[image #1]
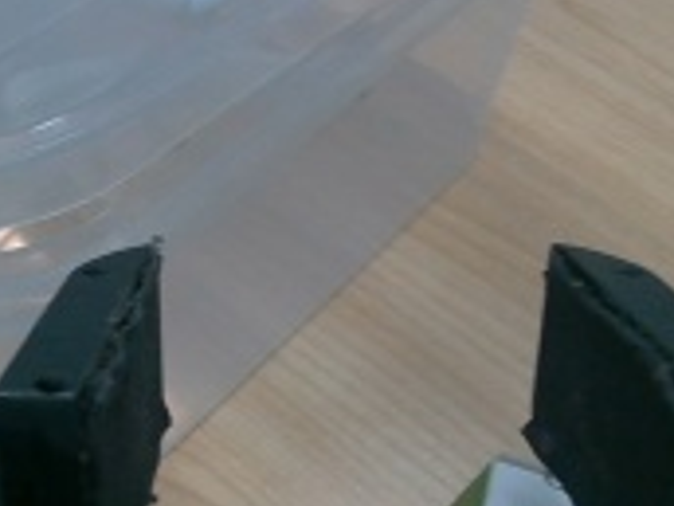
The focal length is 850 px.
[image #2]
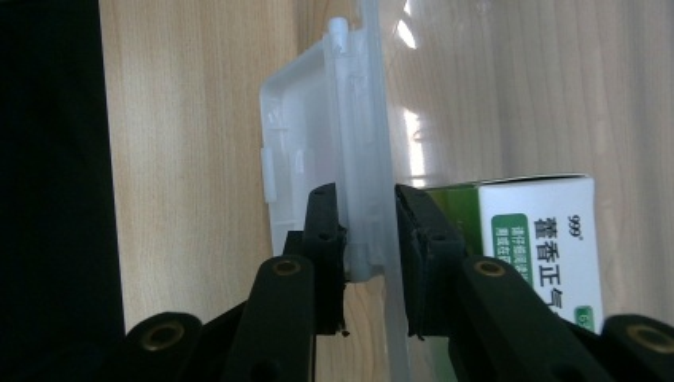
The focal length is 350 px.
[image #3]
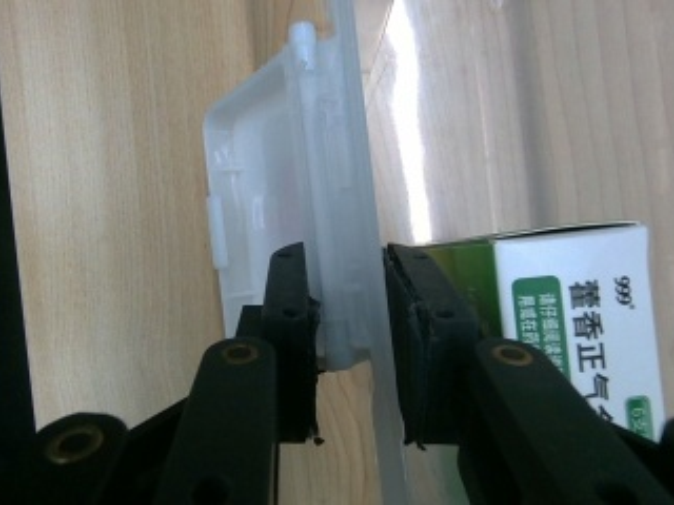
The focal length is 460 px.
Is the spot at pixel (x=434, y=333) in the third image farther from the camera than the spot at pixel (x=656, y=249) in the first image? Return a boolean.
False

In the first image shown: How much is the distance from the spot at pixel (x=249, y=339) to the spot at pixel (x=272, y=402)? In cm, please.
Approximately 1.9 centimeters.

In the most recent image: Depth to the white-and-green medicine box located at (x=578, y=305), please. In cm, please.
Approximately 8.7 centimeters.

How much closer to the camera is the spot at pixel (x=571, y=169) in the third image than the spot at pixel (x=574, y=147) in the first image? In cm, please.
9.0 centimeters.

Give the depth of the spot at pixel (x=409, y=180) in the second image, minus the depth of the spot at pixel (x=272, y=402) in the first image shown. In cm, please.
-4.0 centimeters.

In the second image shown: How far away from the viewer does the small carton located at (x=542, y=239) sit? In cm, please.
Approximately 8.4 centimeters.

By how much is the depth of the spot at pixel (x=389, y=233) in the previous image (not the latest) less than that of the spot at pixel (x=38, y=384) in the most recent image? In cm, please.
9.1 centimeters.

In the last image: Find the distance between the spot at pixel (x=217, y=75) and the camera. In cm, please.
Approximately 17.6 centimeters.

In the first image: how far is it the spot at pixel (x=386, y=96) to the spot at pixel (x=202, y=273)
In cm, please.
Approximately 5.8 centimeters.

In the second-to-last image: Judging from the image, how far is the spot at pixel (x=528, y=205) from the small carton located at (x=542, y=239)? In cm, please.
Approximately 0.9 centimeters.

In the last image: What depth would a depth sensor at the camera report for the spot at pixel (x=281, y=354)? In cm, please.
Approximately 7.5 centimeters.

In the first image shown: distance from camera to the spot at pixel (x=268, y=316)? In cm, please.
Approximately 21.2 centimeters.

